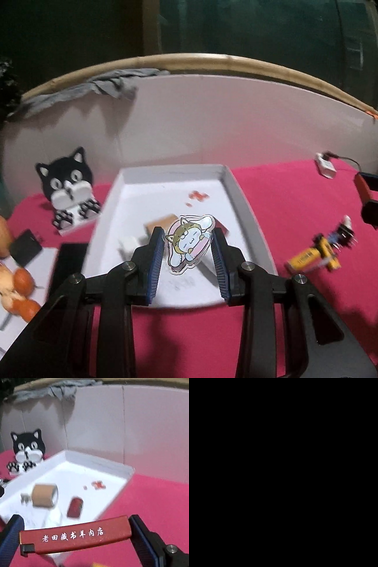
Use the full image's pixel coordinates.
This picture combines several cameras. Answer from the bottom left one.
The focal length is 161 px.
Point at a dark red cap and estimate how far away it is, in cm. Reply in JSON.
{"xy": [75, 507], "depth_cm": 32.3}
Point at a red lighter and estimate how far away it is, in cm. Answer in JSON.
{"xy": [77, 535], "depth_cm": 10.0}
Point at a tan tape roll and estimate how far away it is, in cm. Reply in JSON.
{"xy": [44, 496], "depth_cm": 34.5}
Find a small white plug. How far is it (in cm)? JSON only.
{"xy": [25, 497], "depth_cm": 38.1}
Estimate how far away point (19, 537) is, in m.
0.098
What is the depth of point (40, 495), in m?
0.347
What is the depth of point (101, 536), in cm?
10.0
